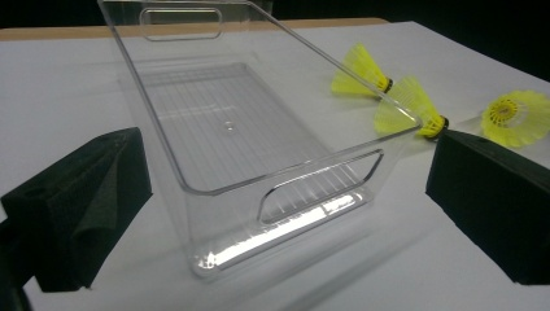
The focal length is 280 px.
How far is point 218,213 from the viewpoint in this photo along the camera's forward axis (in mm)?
126

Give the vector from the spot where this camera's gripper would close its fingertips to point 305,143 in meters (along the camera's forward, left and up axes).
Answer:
(0.163, -0.024, 0.007)

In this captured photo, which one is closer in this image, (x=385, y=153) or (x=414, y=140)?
(x=385, y=153)

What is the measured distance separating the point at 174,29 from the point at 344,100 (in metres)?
0.20

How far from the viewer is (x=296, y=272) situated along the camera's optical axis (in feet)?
0.57

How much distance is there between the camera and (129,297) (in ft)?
0.48

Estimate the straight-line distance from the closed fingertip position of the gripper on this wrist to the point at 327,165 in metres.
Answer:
0.04

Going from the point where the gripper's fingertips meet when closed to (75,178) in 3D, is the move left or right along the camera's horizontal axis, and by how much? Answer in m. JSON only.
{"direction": "left", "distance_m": 0.046}

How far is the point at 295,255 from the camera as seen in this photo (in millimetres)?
181

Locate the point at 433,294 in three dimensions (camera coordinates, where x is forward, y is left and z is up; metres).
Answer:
(0.177, -0.100, -0.088)

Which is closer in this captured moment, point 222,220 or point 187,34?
point 222,220

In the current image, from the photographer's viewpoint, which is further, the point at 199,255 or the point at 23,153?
the point at 23,153

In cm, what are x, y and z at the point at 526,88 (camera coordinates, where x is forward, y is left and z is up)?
(49.4, -44.3, 11.9)

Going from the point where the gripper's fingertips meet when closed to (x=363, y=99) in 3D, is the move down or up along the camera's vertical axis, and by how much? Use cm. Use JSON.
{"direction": "up", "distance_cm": 4.0}

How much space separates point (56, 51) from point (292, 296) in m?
0.38

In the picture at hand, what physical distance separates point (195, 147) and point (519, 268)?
22.0 centimetres

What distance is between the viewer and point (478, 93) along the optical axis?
0.44m

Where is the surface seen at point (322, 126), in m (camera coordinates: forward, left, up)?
(0.286, -0.048, 0.030)

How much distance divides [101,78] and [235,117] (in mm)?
152

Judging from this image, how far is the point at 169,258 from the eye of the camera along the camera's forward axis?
0.546 ft

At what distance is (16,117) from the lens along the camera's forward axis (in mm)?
234

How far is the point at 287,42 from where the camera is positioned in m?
0.28

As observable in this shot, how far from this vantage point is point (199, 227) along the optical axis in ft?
0.42

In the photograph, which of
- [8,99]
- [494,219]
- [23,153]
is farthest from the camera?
[8,99]

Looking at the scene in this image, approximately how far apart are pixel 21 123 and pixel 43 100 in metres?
0.04

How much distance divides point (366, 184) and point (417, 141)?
0.15 metres

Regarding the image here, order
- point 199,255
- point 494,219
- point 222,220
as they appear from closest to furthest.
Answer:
point 494,219, point 222,220, point 199,255
